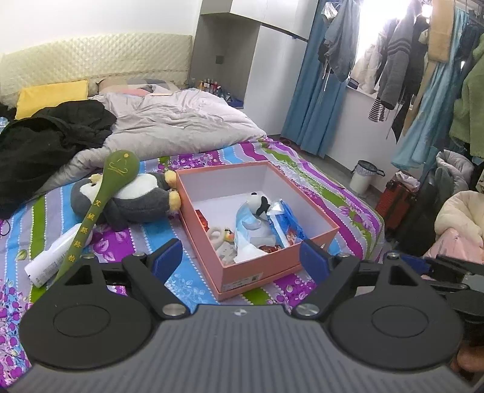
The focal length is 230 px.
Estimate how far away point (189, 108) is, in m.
1.23
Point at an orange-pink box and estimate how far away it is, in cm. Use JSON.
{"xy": [217, 191], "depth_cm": 71.3}
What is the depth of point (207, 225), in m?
0.60
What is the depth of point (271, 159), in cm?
101.4
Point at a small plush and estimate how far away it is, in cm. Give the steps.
Pixel: (257, 202)
Edge pixels: (254, 214), (263, 196)
Apparent span = √((263 - 254)² + (214 - 196)²) = 20 px
Actual span ≈ 6.2 cm
Depth = focal length · actual span / apparent span = 230 · 6.2 / 20 = 71.3 cm
